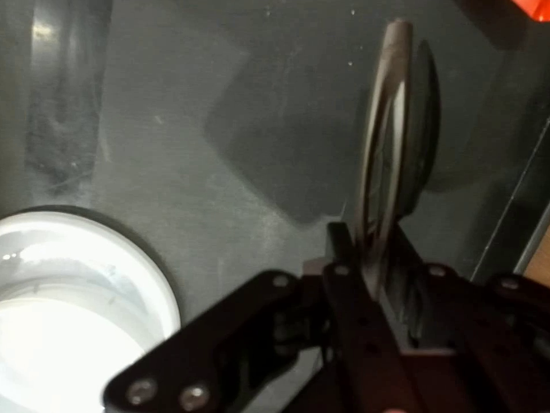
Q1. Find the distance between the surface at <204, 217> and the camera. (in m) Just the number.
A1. 0.214

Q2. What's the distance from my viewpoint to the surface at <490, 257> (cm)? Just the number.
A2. 21.5

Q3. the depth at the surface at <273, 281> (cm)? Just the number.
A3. 11.7

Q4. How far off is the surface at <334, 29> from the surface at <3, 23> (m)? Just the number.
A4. 0.140

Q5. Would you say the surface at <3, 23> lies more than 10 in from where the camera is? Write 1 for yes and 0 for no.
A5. 0

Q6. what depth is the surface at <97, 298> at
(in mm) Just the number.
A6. 224

